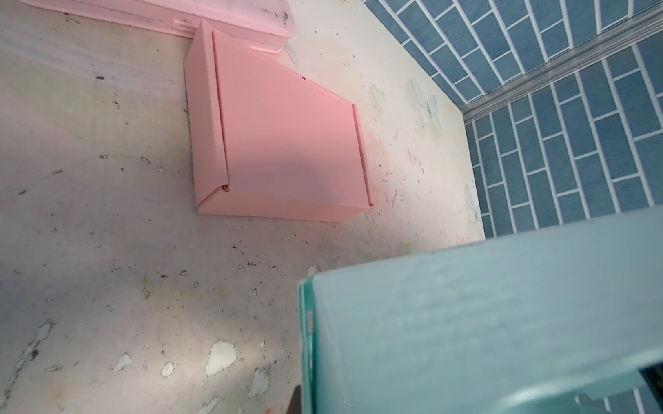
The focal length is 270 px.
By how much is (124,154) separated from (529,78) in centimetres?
83.7

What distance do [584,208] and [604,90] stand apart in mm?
229

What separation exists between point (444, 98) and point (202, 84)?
0.61m

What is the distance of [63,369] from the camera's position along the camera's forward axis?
4.59 inches

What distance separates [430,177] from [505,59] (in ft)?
1.20

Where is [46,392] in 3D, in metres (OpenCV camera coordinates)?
(-0.132, 0.079, 0.110)

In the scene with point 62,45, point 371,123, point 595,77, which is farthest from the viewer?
point 595,77

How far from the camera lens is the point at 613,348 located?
0.07 m

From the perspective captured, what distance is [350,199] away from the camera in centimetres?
24.5

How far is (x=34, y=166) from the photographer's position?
5.21 inches

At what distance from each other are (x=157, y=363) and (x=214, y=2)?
0.23m

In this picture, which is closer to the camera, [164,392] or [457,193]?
[164,392]

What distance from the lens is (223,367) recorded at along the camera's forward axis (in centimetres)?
16.8

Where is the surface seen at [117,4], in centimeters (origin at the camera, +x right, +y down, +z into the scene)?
(-12.8, -11.2, 17.0)

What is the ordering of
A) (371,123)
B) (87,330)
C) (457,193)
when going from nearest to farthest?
1. (87,330)
2. (371,123)
3. (457,193)

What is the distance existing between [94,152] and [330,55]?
0.29m

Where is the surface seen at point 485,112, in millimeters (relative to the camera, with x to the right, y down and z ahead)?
(401, -225, 779)

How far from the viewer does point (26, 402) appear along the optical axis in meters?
0.10

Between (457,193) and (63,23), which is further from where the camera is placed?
(457,193)

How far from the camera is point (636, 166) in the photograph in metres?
0.56

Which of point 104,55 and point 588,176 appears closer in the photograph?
point 104,55

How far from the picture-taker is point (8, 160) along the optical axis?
126 mm

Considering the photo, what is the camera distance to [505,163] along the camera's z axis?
72.3 cm
